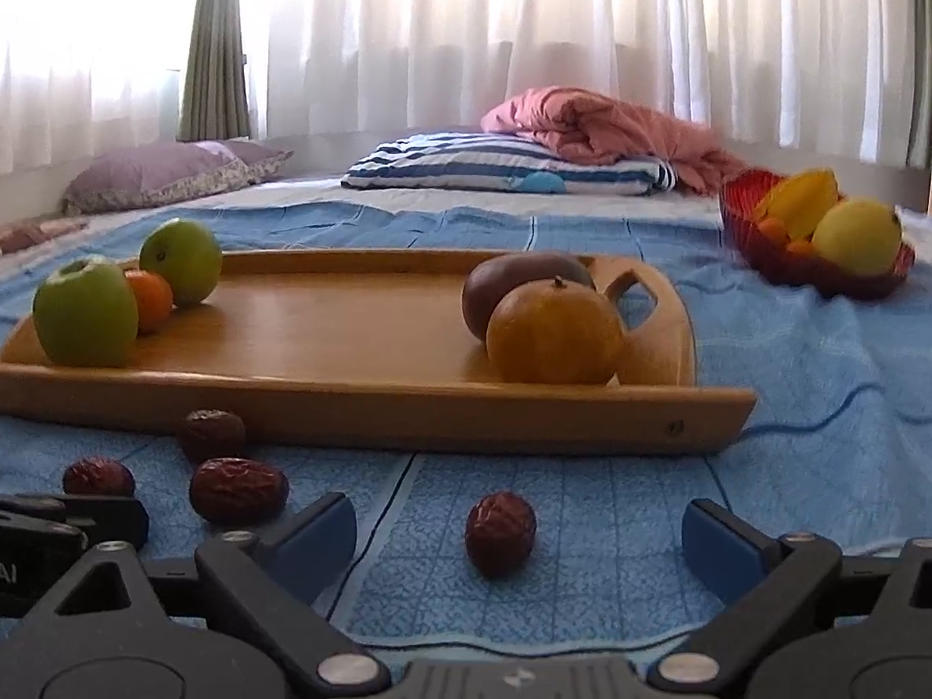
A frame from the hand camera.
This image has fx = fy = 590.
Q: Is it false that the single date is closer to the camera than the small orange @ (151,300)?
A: no
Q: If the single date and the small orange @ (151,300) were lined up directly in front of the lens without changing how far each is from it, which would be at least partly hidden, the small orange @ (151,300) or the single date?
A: the small orange
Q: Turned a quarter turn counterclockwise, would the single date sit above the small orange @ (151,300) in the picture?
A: yes
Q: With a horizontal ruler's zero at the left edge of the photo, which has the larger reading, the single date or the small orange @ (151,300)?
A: the single date
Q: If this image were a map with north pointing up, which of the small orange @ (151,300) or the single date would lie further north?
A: the small orange
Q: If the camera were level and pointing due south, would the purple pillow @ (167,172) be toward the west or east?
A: east
